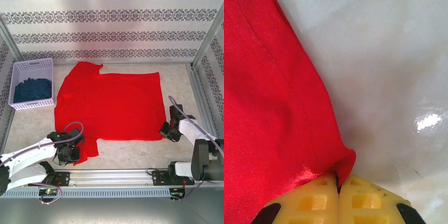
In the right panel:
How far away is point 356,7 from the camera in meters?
0.071

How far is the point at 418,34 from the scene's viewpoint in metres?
0.071

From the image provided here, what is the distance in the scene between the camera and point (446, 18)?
68mm

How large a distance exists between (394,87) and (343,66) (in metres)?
0.024

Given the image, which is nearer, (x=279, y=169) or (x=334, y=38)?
(x=334, y=38)

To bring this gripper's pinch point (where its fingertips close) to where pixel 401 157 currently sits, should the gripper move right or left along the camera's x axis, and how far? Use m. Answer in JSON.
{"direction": "right", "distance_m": 0.030}

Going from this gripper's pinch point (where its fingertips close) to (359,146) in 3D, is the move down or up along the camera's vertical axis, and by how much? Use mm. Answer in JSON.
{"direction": "up", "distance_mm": 19}

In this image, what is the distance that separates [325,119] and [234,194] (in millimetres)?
77

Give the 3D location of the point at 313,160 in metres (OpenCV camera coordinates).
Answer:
(-0.011, 0.024, 0.091)

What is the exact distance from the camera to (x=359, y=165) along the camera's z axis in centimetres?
9.4

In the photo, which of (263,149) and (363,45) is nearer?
(363,45)

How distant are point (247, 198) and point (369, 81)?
0.324ft

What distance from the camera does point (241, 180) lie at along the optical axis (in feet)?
0.346

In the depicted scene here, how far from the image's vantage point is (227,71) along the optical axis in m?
0.085

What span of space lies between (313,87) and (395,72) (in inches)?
1.42

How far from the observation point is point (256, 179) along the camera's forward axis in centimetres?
10.4

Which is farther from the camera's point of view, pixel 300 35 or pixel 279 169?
pixel 279 169

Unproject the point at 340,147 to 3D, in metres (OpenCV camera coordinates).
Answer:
(0.002, 0.017, 0.086)

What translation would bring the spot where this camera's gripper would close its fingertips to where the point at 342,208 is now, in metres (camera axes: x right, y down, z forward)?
(0.000, -0.004, -0.033)

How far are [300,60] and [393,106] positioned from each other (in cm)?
4.6

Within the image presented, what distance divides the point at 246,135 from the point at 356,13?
0.256 ft

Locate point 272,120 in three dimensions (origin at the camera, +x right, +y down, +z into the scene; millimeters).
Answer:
(-31, 4, 90)

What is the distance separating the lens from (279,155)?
0.313 ft

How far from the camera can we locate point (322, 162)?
0.089m

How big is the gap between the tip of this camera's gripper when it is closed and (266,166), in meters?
0.041
